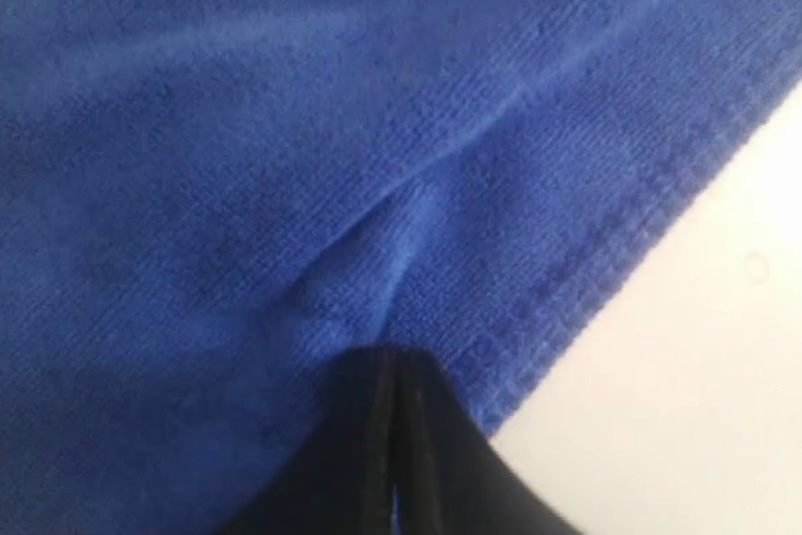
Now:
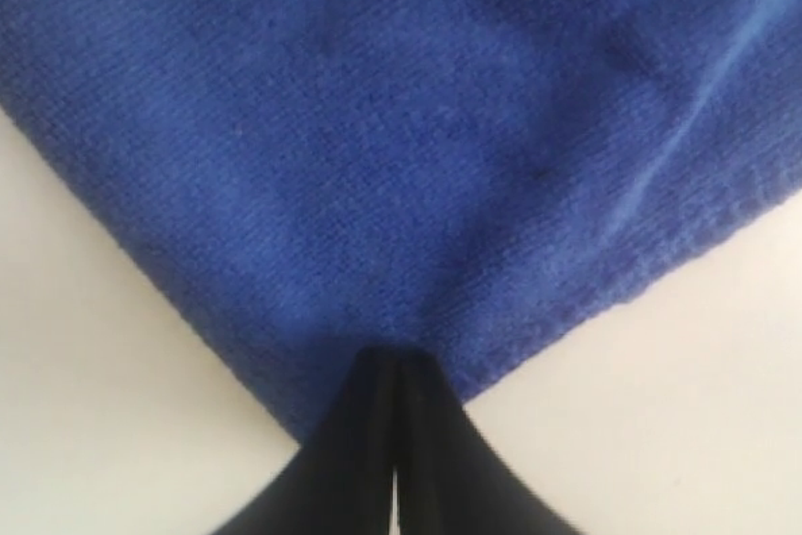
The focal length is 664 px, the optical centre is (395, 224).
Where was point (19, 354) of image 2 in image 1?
out of view
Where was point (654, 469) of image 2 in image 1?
out of view
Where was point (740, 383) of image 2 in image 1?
out of view
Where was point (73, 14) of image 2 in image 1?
out of view
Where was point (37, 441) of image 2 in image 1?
out of view
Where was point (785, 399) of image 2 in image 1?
out of view
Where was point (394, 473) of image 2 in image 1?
on the gripper
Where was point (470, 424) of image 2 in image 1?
on the gripper
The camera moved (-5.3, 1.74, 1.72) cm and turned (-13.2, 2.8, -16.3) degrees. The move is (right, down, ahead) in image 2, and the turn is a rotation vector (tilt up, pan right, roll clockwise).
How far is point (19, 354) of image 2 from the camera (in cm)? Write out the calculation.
Match in image 1: out of view, so can't triangulate
Depth ≈ 11.8 cm
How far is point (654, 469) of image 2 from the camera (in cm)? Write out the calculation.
Match in image 1: out of view, so can't triangulate
Depth ≈ 13.0 cm
